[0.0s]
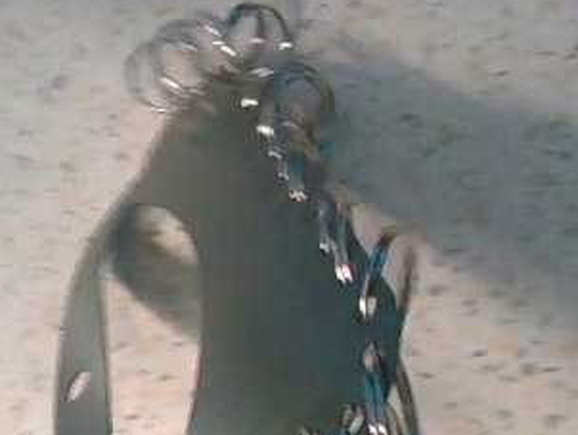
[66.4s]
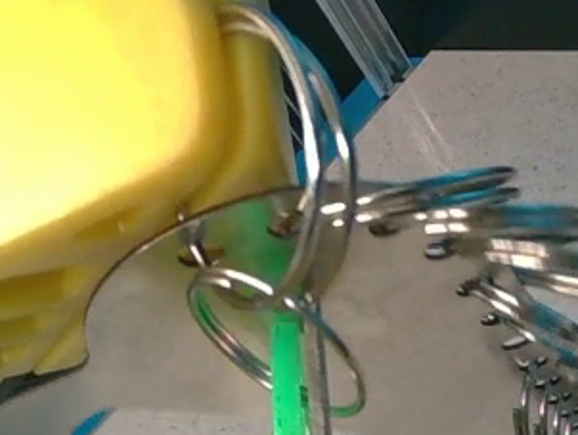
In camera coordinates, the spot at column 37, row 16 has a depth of 58 mm.
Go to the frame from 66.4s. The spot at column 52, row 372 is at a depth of 103 mm.
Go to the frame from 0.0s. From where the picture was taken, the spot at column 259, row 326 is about 184 mm away.
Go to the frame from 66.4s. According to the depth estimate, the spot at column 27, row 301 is 73 mm from the camera.
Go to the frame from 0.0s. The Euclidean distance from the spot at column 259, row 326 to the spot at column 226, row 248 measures 26 mm.
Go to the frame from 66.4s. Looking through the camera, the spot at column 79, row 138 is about 58 mm away.
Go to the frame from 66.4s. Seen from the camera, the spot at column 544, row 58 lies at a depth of 687 mm.
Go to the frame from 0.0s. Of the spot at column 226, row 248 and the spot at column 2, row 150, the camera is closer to the spot at column 226, row 248.
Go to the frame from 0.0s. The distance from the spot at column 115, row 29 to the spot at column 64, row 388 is 113 mm.
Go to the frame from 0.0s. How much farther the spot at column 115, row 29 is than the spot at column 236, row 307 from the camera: 51 mm.
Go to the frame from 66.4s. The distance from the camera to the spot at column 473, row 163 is 640 mm.
